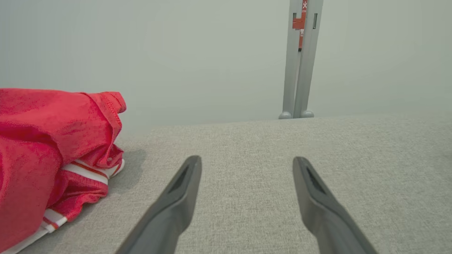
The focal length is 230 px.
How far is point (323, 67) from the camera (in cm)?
62.1
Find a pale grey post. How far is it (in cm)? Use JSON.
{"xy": [295, 10], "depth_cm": 54.0}
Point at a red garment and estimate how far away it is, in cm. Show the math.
Location: (28, 129)
Edges: (34, 89), (34, 232)
Size in pixels = 232 − 89 = 143 px
Physical size ≈ 12.4 cm
Distance = focal length × physical size ÷ size in pixels = 230 × 12.4 ÷ 143 = 19.9 cm
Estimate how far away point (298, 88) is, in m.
0.650
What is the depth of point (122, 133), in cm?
35.8
